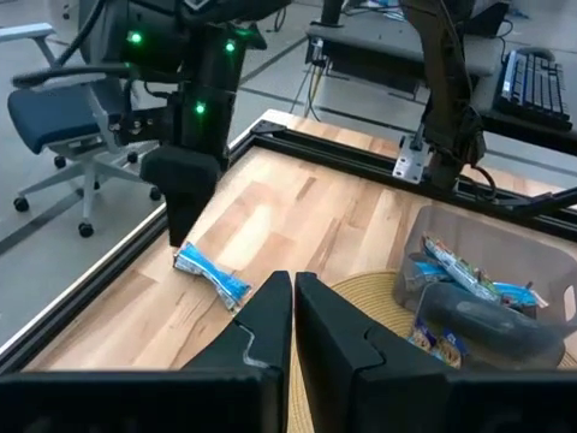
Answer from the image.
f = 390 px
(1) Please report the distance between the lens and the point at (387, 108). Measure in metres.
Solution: 3.185 metres
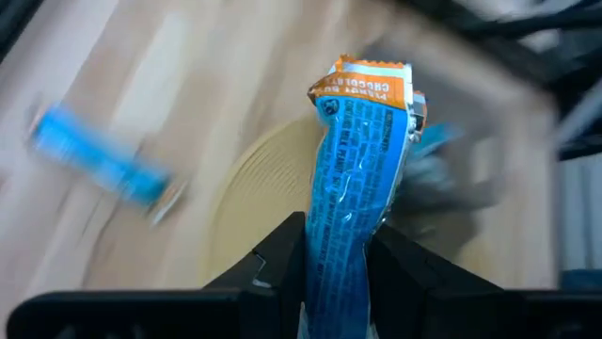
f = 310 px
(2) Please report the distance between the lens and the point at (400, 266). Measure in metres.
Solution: 0.068 metres
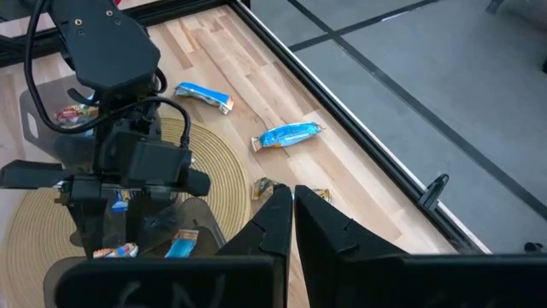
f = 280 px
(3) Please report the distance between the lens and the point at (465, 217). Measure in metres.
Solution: 1.337 metres
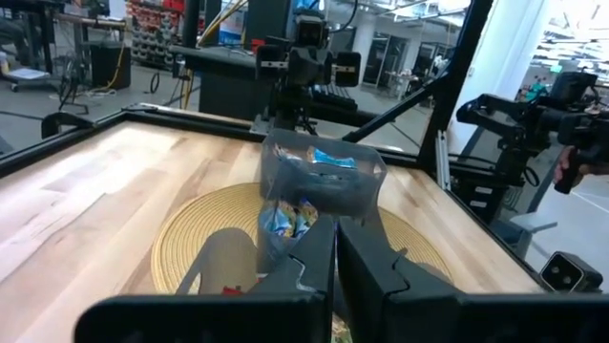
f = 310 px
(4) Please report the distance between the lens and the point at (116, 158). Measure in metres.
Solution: 0.405 metres
